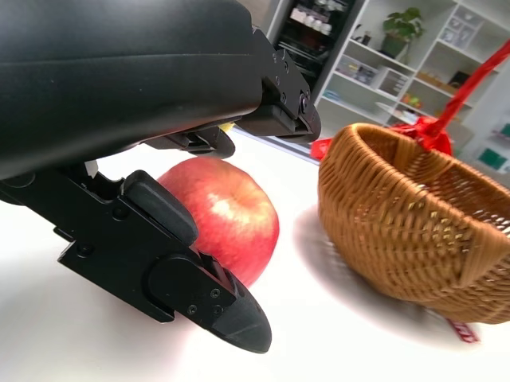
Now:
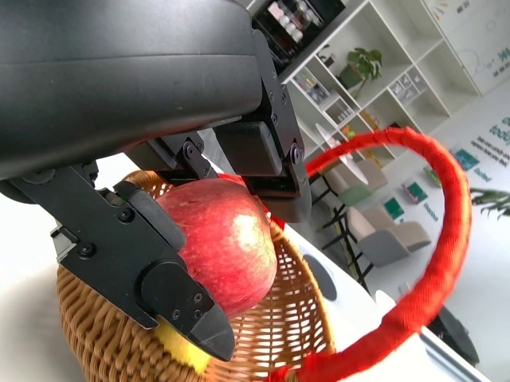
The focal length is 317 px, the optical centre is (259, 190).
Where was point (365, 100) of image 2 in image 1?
[417, 61]
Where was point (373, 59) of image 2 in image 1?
[411, 18]
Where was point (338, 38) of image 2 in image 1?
[367, 13]
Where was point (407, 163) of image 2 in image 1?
[491, 106]
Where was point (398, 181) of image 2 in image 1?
[486, 129]
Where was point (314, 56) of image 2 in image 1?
[349, 41]
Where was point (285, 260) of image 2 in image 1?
[461, 185]
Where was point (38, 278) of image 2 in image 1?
[291, 237]
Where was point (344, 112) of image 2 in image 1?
[399, 82]
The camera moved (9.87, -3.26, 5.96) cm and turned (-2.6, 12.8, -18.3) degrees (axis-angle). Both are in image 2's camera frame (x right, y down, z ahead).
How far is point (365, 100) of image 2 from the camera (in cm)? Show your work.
Match in image 1: (417, 61)
Lens distortion: small
Without the rotation = (417, 61) rotated by (2.6, -12.8, 18.3) degrees = (370, 98)
Disparity in x = 370 − 365 = 5 px, too small to triangulate
Depth by eye ≈ 366.2 cm
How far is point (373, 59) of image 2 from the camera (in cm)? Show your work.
Match in image 1: (411, 18)
Lens distortion: small
Without the rotation = (411, 18) rotated by (2.6, -12.8, 18.3) degrees = (378, 58)
Disparity in x = 378 − 373 = 5 px, too small to triangulate
Depth by eye ≈ 358.7 cm
